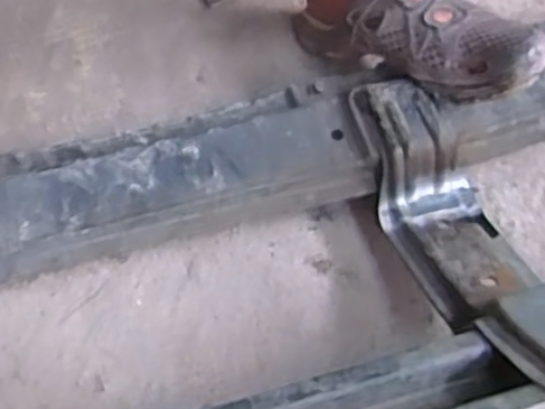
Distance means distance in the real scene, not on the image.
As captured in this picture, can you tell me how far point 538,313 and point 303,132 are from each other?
0.808ft

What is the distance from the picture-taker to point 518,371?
0.523m

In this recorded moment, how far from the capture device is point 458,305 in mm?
593

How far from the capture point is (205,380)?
0.603 metres

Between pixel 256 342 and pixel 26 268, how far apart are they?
0.690 feet

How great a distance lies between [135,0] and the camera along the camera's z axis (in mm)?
810

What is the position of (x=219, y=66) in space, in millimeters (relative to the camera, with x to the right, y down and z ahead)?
(-57, -144, 758)

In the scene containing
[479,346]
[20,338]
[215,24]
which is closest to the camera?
[479,346]

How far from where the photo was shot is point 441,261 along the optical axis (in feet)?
2.054

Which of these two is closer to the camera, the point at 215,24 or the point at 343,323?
the point at 343,323

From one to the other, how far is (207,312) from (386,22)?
0.310 meters

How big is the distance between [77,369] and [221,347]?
12.6cm

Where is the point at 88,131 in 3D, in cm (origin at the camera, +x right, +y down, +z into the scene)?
(-18.5, -7.3, 70.4)

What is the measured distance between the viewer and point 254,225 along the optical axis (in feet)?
2.224

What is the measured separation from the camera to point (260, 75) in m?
0.769

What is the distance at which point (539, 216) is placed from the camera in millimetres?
734

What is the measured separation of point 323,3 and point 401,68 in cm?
12.7

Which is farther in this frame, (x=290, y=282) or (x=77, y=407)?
(x=290, y=282)

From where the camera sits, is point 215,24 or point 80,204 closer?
point 80,204

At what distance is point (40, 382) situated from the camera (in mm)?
577

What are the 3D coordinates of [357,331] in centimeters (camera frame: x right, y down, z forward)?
(7.4, 11.3, 64.5)

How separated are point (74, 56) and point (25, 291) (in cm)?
27.5

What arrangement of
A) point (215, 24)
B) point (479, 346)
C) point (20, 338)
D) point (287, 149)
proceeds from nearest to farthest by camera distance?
point (479, 346), point (20, 338), point (287, 149), point (215, 24)
